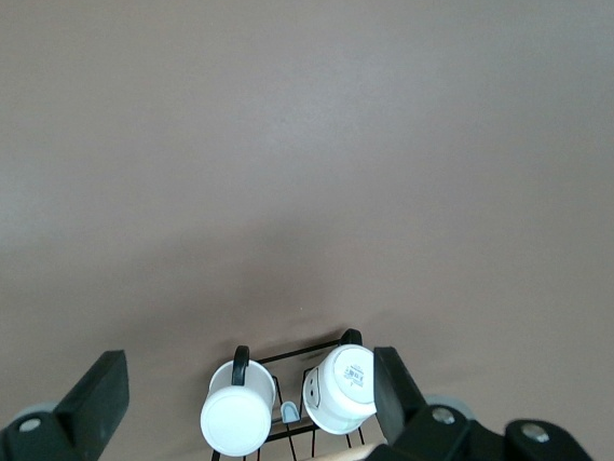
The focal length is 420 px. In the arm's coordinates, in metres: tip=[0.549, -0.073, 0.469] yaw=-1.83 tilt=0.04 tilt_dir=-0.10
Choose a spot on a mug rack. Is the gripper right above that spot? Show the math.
Mug rack: at (294, 418)
Spot straight below the gripper: (270, 219)
Error right in the image ≈ 0.029 m
Error up in the image ≈ -0.248 m
Image right, in the arm's axes = (cos(yaw), sin(yaw)) = (cos(-1.83), sin(-1.83)) = (-0.256, -0.967)
Image up, in the arm's axes = (-sin(yaw), cos(yaw)) = (0.967, -0.256)
Move = error right * image right + error up * image up = 0.029 * (-0.256, -0.967) + (-0.248) * (0.967, -0.256) = (-0.247, 0.035) m
New position = tip + move = (0.549, -0.073) + (-0.247, 0.035) = (0.302, -0.038) m
Distance to move = sqrt((-0.247)^2 + 0.035^2) = 0.249 m
Lined up (within 0.02 m)? 0.249 >= 0.02, so no
